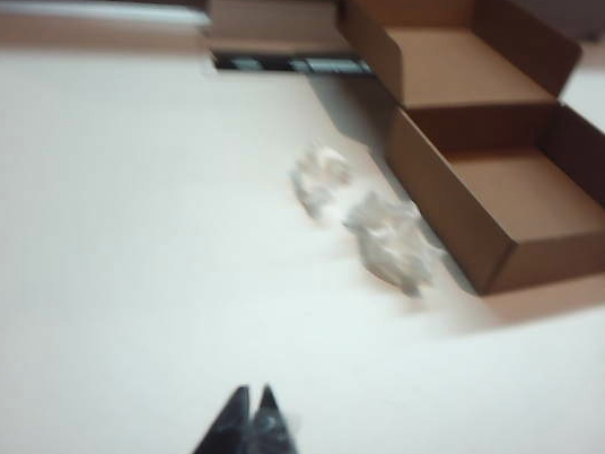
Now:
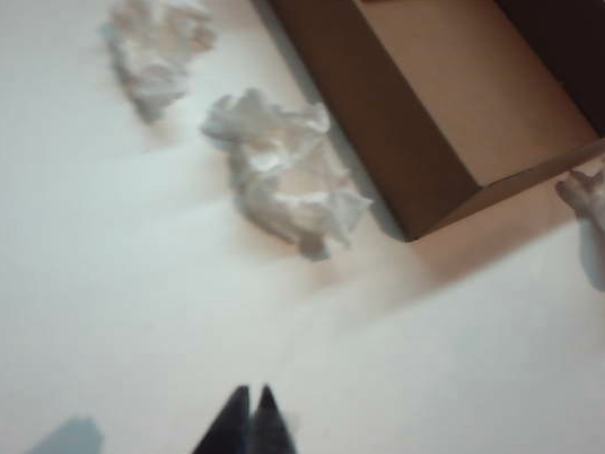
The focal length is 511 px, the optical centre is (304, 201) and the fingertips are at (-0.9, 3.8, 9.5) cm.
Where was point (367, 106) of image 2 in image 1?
[446, 210]
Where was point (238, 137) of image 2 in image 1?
[364, 224]
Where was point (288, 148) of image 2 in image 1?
[393, 227]
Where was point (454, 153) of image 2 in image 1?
[495, 223]
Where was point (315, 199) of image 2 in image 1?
[410, 253]
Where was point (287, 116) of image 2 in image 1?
[393, 208]
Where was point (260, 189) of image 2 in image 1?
[374, 245]
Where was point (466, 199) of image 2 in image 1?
[509, 253]
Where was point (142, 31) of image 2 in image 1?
[312, 170]
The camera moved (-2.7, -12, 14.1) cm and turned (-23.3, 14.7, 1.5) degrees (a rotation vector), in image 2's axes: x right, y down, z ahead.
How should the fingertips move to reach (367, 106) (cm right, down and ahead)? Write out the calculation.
Same point in image 1: (446, 210)
Lens distortion: small
Without the rotation = (446, 210) rotated by (23.3, -14.7, -1.5) degrees = (313, -8)
Parallax in y = -8 - 106 = -114 px
Pixels from centre = -8 - 201 = -209 px
Depth = (focal length · move down - pixels from centre · move ahead) / parallax = (511 · (-12) - (-209) · 14.1) / (-114) = (-6132 - (-2946.9)) / (-114) = -3185.1 / (-114) = 27.9 cm
Right of the camera = (x - centre x) · depth / focal length = (367 - 304) · 27.9 / 511 = 3.4 cm
Down from the camera = (y - centre y) · depth / focal length = (106 - 201) · 27.9 / 511 = -5.2 cm
Offset = (right, down, depth) - fingertips = (3.4, -5.2, 27.9) - (-0.9, 3.8, 9.5) = (4.3, -9.0, 18.4) cm
If I closed now, would that point be between the fingertips? no
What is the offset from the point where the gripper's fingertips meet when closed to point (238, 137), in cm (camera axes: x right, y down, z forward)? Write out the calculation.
Same point in image 1: (364, 224)
Lens distortion: small
Without the rotation = (364, 224) rotated by (23.3, -14.7, -1.5) degrees = (228, 6)
Parallax in y = 6 - 137 = -131 px
Pixels from centre = 6 - 201 = -195 px
Depth = (focal length · move down - pixels from centre · move ahead) / parallax = (511 · (-12) - (-195) · 14.1) / (-131) = (-6132 - (-2749.5)) / (-131) = -3382.5 / (-131) = 25.8 cm
Right of the camera = (x - centre x) · depth / focal length = (238 - 304) · 25.8 / 511 = -3.3 cm
Down from the camera = (y - centre y) · depth / focal length = (137 - 201) · 25.8 / 511 = -3.2 cm
Offset = (right, down, depth) - fingertips = (-3.3, -3.2, 25.8) - (-0.9, 3.8, 9.5) = (-2.4, -7.0, 16.3) cm
If I closed now, would that point be between the fingertips? no
